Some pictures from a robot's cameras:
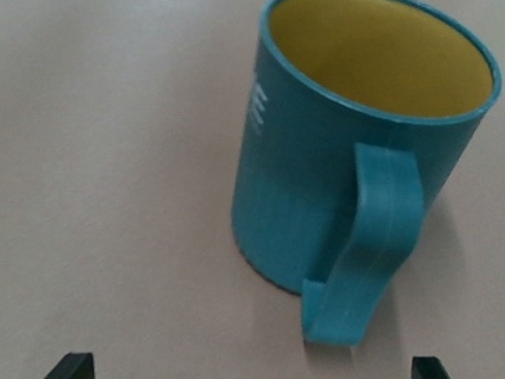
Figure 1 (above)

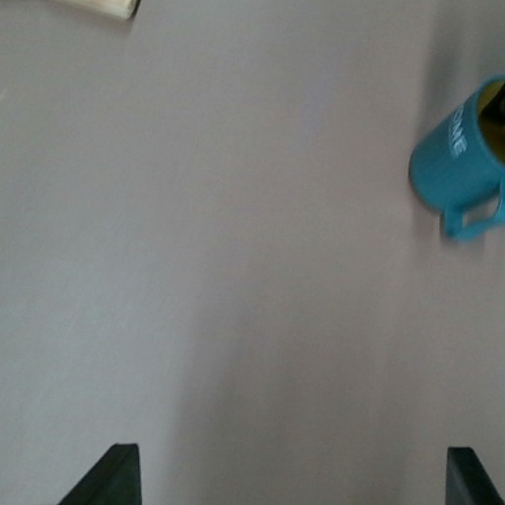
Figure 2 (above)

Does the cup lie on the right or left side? right
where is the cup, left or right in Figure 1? right
